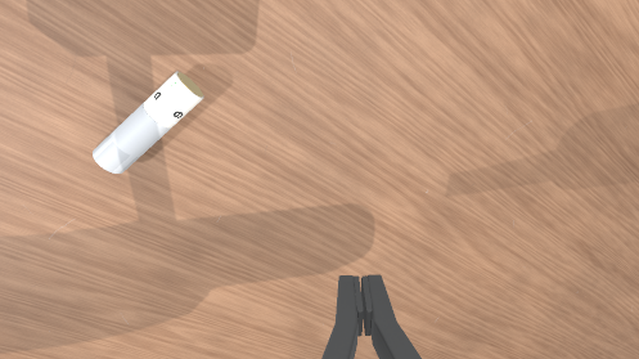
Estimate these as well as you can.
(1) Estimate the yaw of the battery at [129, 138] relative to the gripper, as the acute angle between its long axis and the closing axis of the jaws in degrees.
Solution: 38°
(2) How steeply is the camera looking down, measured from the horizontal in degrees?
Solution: 62°
